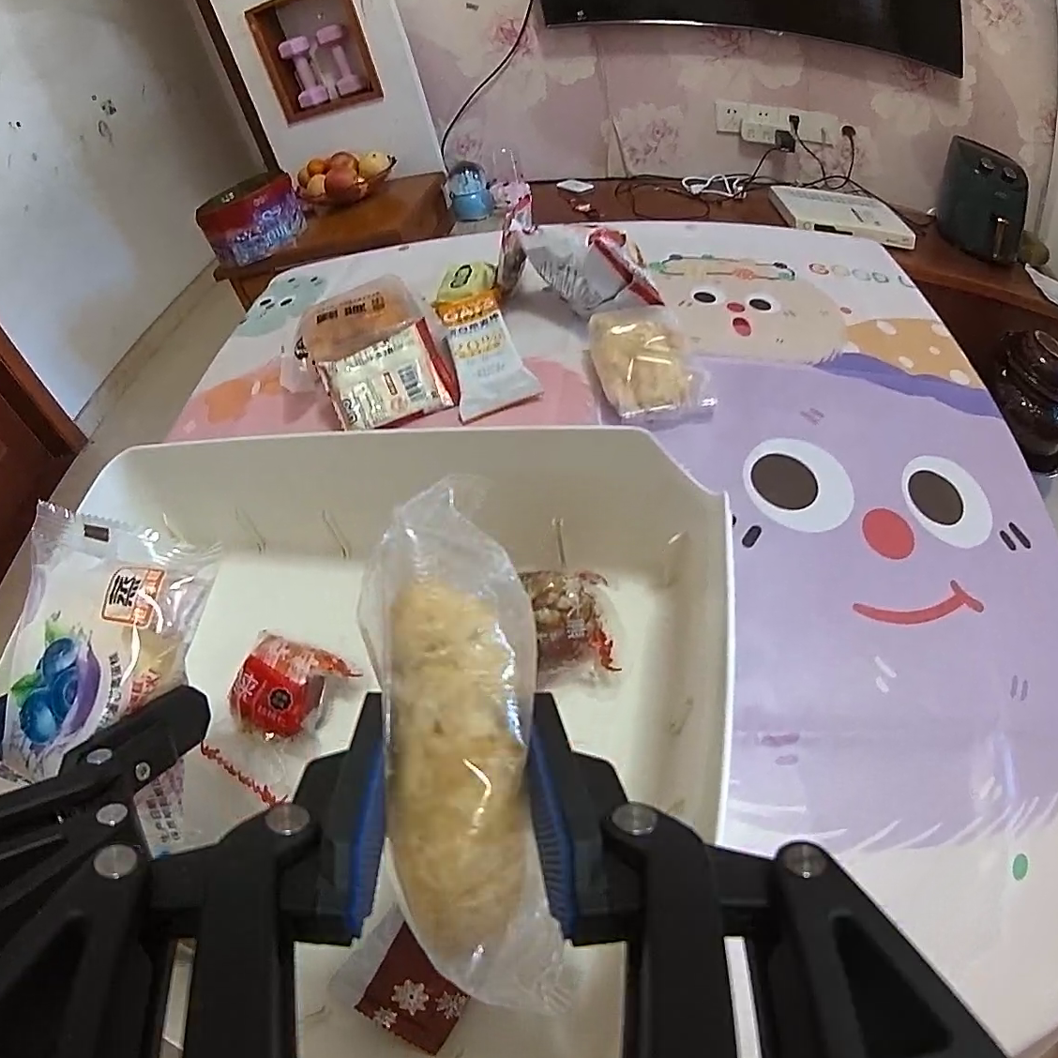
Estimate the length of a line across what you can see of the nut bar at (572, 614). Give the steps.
Physical span ~ 5.1 cm
Edges: (565, 570), (583, 683)
Span in the image = sqrt((583 - 565)**2 + (683 - 570)**2) = 114 px
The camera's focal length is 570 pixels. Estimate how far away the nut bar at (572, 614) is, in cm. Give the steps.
Distance = focal length * physical span / span in the image = 570 * 5.1 / 114 = 25.5 cm
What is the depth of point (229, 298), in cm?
221.8
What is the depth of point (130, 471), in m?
0.291
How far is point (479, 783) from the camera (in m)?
0.101
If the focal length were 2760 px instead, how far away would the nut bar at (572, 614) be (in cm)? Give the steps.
Distance = focal length * physical span / span in the image = 2760 * 5.1 / 114 = 123.5 cm
